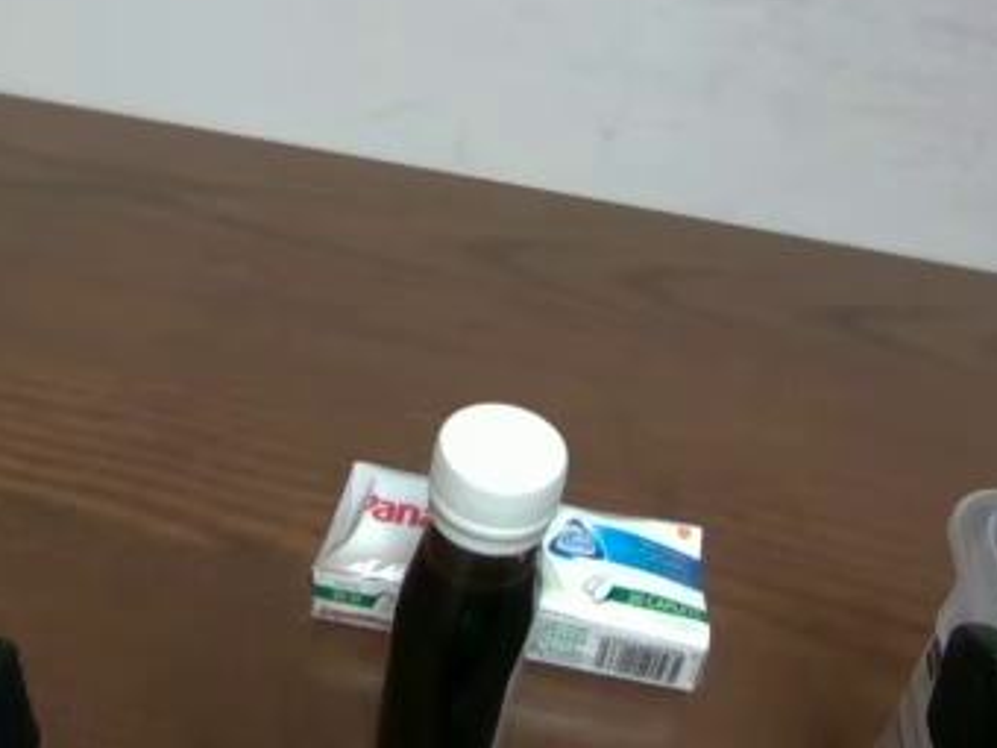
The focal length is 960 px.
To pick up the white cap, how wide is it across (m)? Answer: 0.029 m
